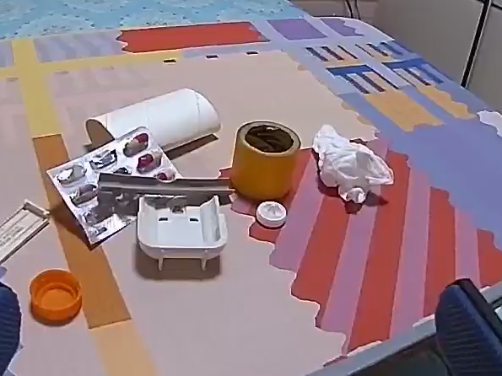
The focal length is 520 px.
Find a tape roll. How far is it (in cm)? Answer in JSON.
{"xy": [266, 159], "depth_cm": 36.7}
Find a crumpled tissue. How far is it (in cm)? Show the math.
Pixel: (350, 163)
Edge pixels: (332, 188), (364, 144)
Size in pixels = sqrt((364 - 332)^2 + (188 - 144)^2) = 54 px
True size: about 4.2 cm
Distance = focal length * true size / size in pixels = 520 * 4.2 / 54 = 40.4 cm
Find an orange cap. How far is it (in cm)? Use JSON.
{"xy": [55, 297], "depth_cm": 28.1}
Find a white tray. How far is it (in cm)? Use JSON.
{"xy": [181, 238], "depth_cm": 33.0}
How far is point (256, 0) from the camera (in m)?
1.755
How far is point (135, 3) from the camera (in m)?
1.542
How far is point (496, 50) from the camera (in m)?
1.889
